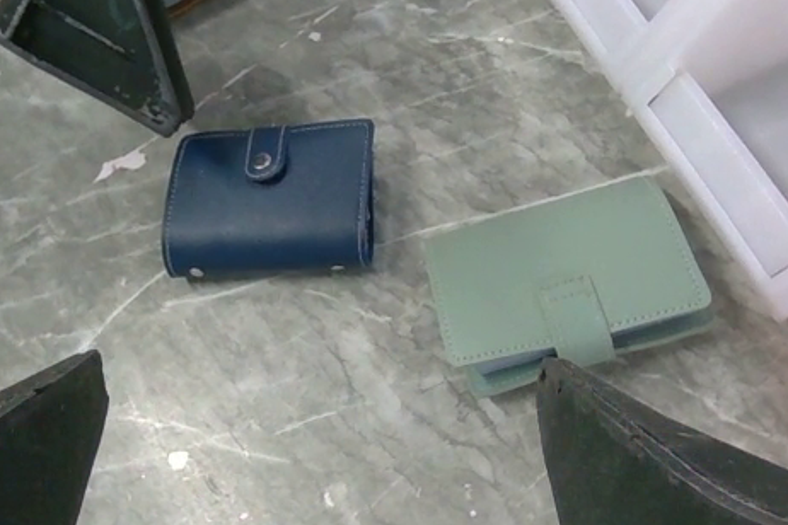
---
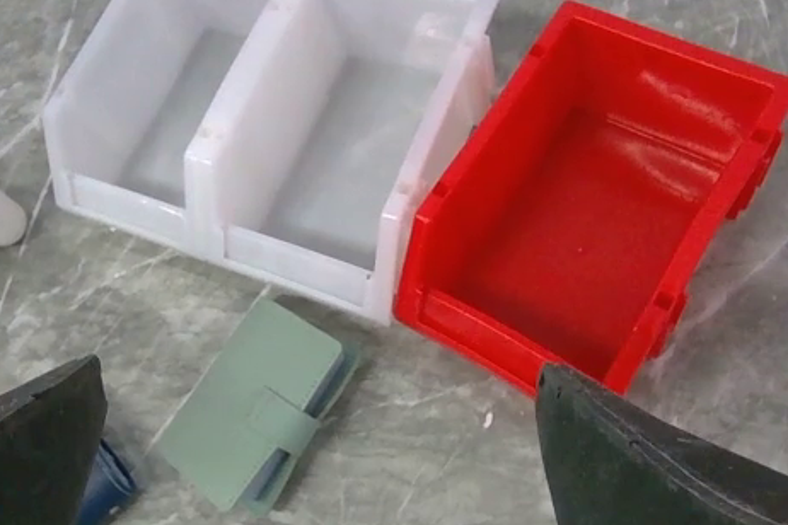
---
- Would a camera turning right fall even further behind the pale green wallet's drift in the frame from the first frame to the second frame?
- yes
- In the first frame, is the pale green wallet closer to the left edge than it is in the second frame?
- no
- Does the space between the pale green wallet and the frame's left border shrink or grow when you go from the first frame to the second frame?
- shrink
